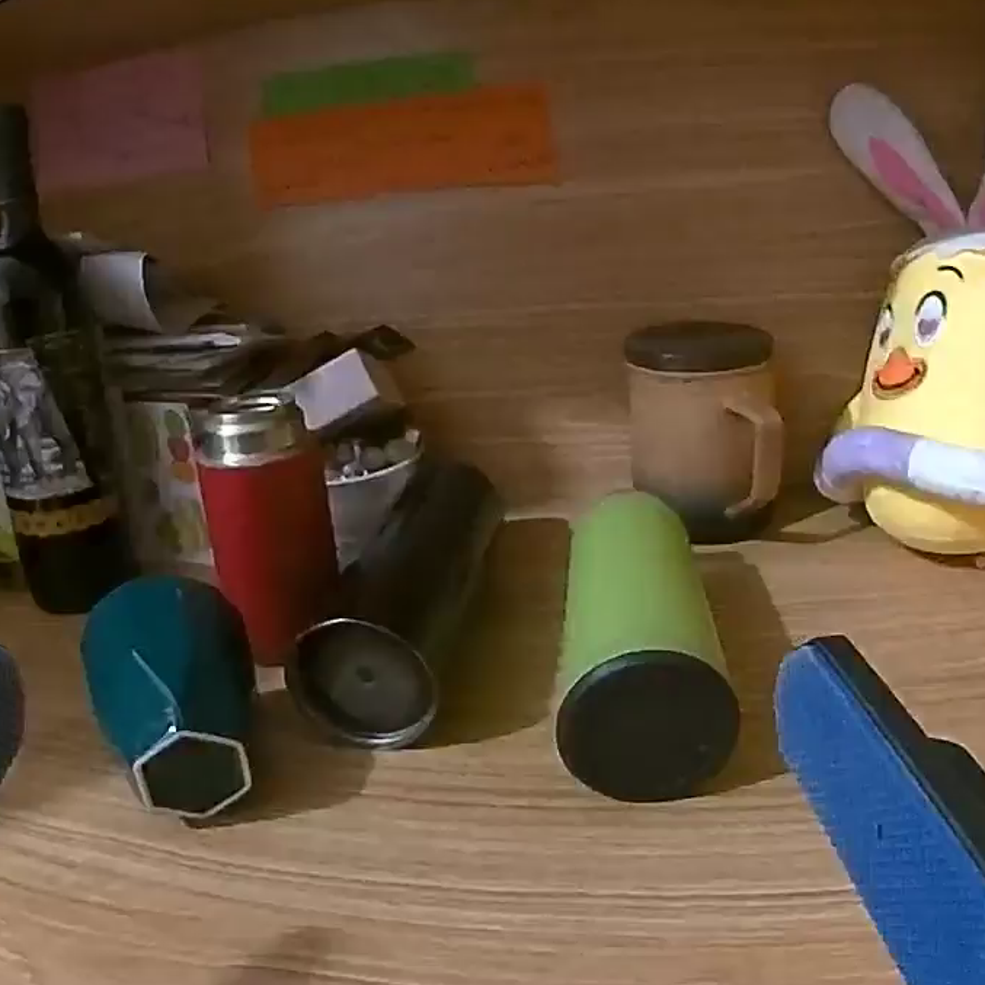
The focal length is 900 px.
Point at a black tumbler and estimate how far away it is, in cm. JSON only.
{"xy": [367, 665], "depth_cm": 35.5}
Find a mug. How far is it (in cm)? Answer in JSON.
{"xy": [706, 429], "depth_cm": 47.7}
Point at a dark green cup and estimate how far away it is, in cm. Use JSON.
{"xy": [165, 646], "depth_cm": 33.0}
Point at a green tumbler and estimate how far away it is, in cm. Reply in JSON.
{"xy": [649, 718], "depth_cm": 29.0}
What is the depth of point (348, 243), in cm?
60.5
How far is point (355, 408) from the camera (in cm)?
54.5
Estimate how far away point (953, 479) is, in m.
0.364
